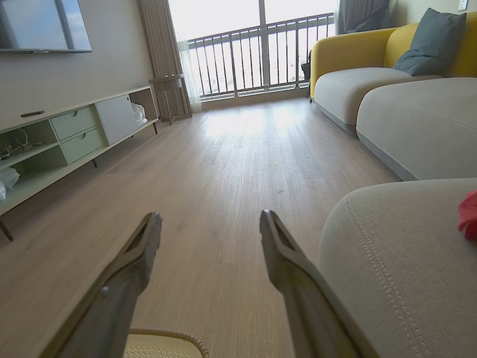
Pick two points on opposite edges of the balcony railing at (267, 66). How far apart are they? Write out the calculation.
Physical size ≈ 77.0 cm
Opposite edges: (260, 26), (271, 89)
Size in the image = sqrt((271 - 260)^2 + (89 - 26)^2) = 64 px
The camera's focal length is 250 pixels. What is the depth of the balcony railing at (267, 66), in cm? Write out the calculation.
Depth = focal length * physical size / size in the image = 250 * 77.0 / 64 = 300.8 cm
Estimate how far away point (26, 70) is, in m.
1.541
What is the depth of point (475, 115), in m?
0.648
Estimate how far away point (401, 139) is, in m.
0.928
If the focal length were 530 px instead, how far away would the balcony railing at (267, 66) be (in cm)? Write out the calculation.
Depth = focal length * physical size / size in the image = 530 * 77.0 / 64 = 637.7 cm
